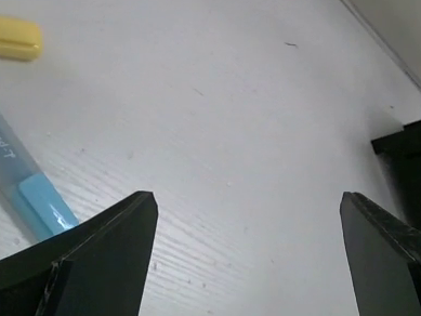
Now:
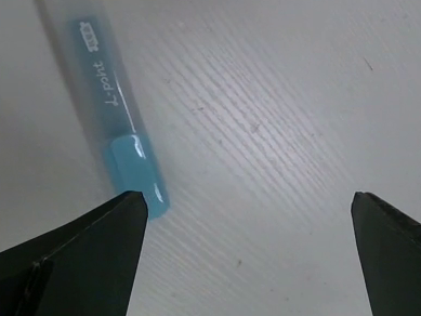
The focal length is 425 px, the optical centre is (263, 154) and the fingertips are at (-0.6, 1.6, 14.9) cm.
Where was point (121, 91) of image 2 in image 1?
[15, 145]
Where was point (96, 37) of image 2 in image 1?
out of view
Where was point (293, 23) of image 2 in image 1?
[133, 73]
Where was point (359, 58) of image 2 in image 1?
[191, 89]
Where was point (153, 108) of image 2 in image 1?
[43, 158]
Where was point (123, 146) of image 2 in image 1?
[31, 185]
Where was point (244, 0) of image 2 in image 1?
[90, 65]
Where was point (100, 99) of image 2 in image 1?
out of view
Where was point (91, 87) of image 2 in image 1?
out of view
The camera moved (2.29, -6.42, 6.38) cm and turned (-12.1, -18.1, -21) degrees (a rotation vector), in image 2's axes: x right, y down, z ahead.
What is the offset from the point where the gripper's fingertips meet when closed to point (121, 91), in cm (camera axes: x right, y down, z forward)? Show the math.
In image 1: (15, 145)
Lens distortion: small
With the camera's turn undone = (15, 145) rotated by (12.1, 18.1, 21) degrees = (196, 1)
Shift in y = 1 − 91 = -90 px
Pixels from centre = 1 − 154 = -153 px
Depth = (focal length × move down − pixels from centre × move ahead) / shift = (425 × (-6.42) − (-153) × 6.38) / (-90) = (-2728.5 − (-976.14)) / (-90) = -1752.36 / (-90) = 19.5 cm
Right of the camera = (x − centre x) × depth / focal length = (121 − 263) × 19.5 / 425 = -6.5 cm
Down from the camera = (y − centre y) × depth / focal length = (91 − 154) × 19.5 / 425 = -2.9 cm
From the fingertips = (right, down, depth) − fingertips = (-6.5, -2.9, 19.5) − (-0.6, 1.6, 14.9) = (-5.9, -4.5, 4.6) cm
Between the fingers? no
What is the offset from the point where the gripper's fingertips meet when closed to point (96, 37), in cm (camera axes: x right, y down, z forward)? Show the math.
In image 1: out of view, so can't triangulate
Depth ≈ 18.9 cm
Right of the camera = (x − centre x) × depth / focal length = (96 − 263) × 18.9 / 425 = -7.4 cm
Down from the camera = (y − centre y) × depth / focal length = (37 − 154) × 18.9 / 425 = -5.2 cm
From the fingertips = (right, down, depth) − fingertips = (-7.4, -5.2, 18.9) − (-0.6, 1.6, 14.9) = (-6.8, -6.8, 4.0) cm
Between the fingers? no
